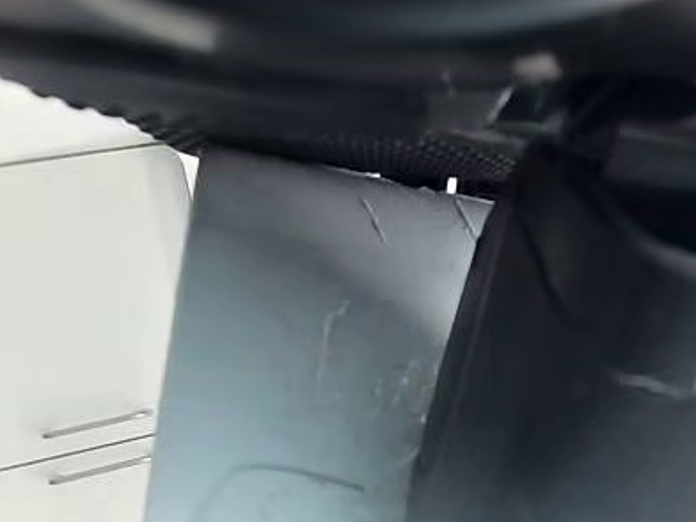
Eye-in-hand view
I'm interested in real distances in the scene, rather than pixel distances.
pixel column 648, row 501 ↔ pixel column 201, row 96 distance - 6.9cm
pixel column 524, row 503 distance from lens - 6.3cm
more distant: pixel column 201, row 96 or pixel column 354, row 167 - pixel column 354, row 167
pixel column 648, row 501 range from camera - 5.8cm
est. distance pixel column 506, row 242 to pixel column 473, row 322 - 1.2cm
